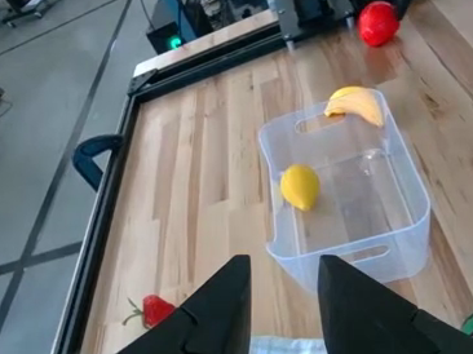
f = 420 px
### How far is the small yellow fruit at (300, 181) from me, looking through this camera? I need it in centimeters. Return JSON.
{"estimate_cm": 47.2}

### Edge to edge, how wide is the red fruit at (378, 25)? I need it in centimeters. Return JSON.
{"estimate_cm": 5.4}

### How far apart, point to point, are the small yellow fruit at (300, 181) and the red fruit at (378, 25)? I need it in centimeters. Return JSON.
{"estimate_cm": 31.3}

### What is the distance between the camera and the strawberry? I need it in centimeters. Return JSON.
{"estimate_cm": 45.7}

